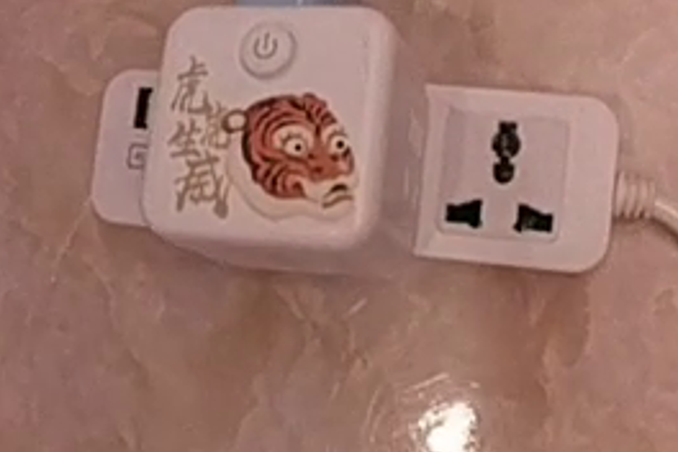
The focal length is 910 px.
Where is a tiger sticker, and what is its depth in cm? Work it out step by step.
Pixel: (291, 163)
Opposite edges: (226, 166), (349, 152)
Span in pixels = √((349 − 226)² + (166 − 152)²) = 124 px
True span ≈ 2.8 cm
Distance from the camera = focal length × true span / span in pixels = 910 × 2.8 / 124 = 20.5 cm
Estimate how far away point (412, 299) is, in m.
0.284
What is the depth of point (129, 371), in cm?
30.3
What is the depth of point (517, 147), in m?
0.248
